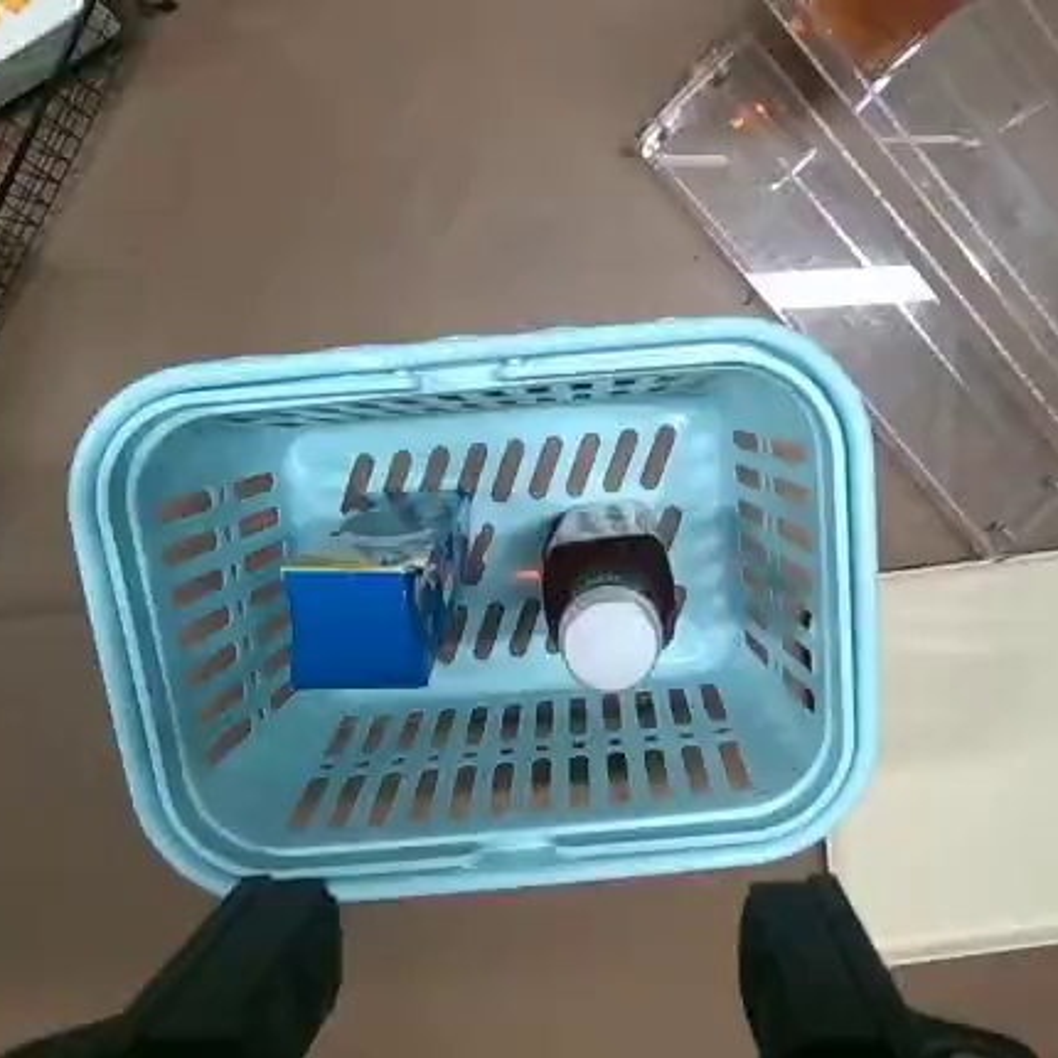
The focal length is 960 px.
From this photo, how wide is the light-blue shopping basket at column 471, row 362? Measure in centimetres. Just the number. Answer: 32.1
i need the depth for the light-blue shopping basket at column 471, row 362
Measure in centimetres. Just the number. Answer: 37.4
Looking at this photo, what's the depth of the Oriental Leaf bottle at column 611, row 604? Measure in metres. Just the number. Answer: 0.368
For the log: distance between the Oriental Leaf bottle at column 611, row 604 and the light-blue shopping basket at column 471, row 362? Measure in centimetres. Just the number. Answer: 11.0
